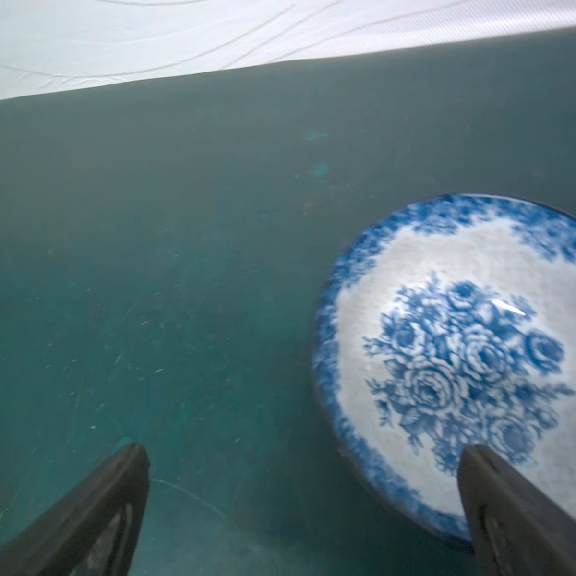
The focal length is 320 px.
Distance from the claw tips to the blue-and-white bowl at pixel 500,334 is estimated at 119 mm.
